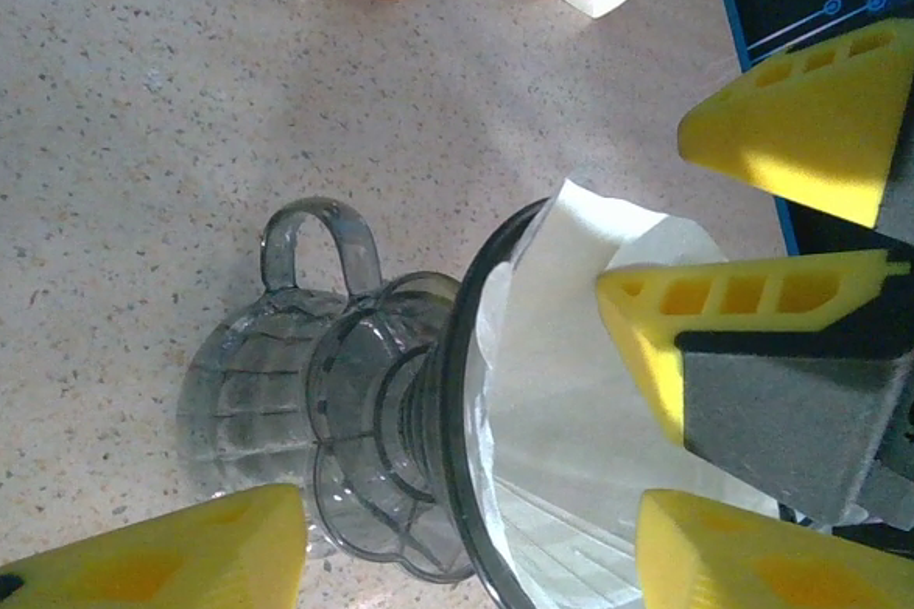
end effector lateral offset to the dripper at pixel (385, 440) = left 1 inch
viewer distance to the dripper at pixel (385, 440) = 6 inches
